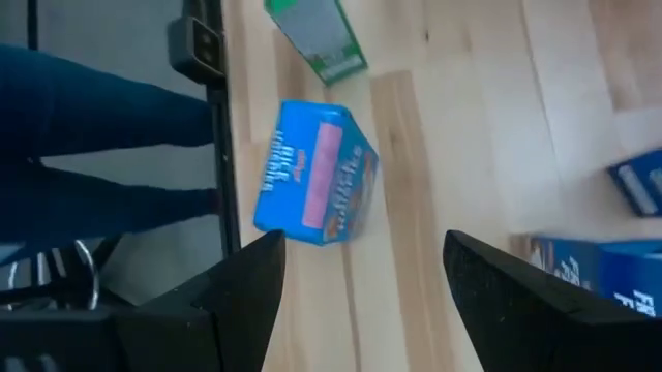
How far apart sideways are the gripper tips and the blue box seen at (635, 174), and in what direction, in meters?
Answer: 0.183 m to the right.
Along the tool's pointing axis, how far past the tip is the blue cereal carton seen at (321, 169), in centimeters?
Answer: Around 6.7 cm.
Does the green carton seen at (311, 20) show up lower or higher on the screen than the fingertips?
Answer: Higher.
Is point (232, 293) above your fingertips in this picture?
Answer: No.
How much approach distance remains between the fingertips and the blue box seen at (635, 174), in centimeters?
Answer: Around 10.6 cm.
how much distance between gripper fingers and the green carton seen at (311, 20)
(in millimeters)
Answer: Around 168 mm.
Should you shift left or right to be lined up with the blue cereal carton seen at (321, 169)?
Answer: Left.
